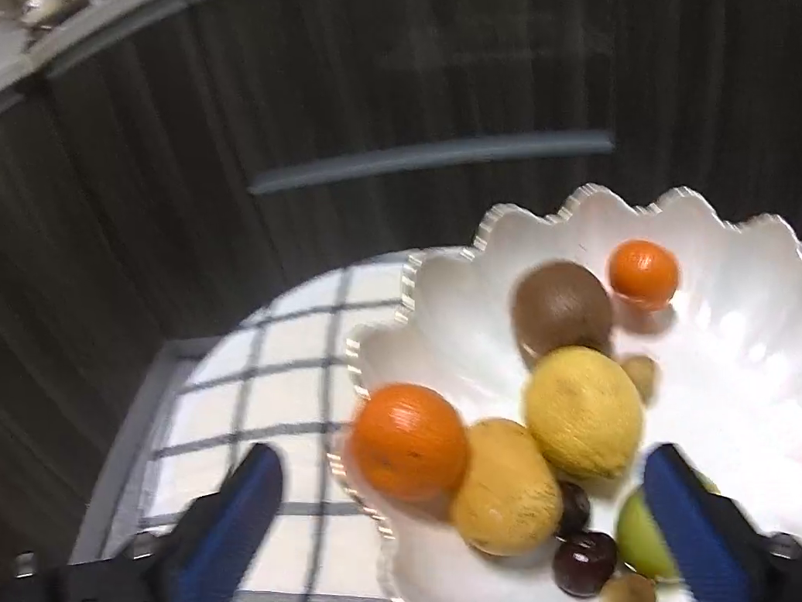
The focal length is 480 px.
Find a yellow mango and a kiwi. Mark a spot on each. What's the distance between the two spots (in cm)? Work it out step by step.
Yellow mango: pixel (505, 485), depth ~ 16.6 cm
Kiwi: pixel (560, 307), depth ~ 24.4 cm
Offset across the image ~ 7.5 cm
Depth offset = 24.4 - 16.6 = 7.8 cm
Straight-line distance = sqrt(offset across the image**2 + depth offset**2) = sqrt(7.5**2 + 7.8**2) = 10.8 cm
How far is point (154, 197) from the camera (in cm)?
72.3
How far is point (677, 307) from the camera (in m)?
0.282
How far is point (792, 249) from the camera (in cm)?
23.6
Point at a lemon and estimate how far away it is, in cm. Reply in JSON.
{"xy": [583, 414], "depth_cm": 19.0}
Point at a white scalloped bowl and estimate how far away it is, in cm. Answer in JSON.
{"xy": [778, 378], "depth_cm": 23.4}
